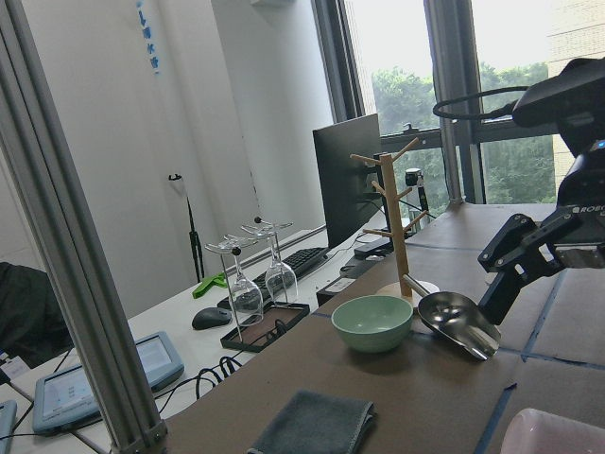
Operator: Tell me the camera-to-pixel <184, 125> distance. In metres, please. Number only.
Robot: 2.84
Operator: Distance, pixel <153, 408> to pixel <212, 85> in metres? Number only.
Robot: 2.35
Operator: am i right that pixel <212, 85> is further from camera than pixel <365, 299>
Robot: yes
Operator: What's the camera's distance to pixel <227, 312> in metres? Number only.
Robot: 1.22
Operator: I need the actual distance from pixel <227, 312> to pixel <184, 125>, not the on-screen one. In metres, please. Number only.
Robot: 1.94
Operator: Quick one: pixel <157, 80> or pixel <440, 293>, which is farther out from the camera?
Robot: pixel <157, 80>
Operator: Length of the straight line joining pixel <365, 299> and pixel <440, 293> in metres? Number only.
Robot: 0.13
